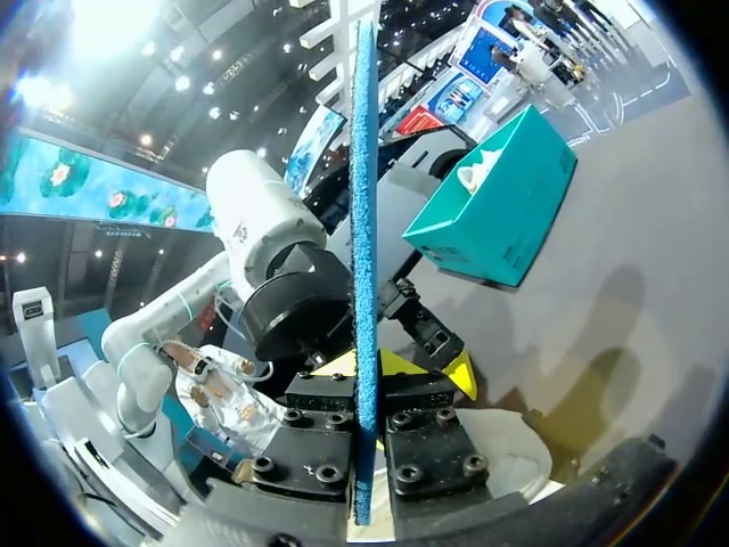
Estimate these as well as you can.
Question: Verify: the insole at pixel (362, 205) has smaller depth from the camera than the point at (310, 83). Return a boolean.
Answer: true

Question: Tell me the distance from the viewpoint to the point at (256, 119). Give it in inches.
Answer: approx. 192.6 inches

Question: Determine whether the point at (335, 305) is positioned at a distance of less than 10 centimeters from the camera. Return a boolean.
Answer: false

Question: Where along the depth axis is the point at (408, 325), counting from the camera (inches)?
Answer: approx. 6.5 inches

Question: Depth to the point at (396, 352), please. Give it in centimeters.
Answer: approx. 52.8 centimeters

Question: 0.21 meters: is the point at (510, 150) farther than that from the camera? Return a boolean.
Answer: true

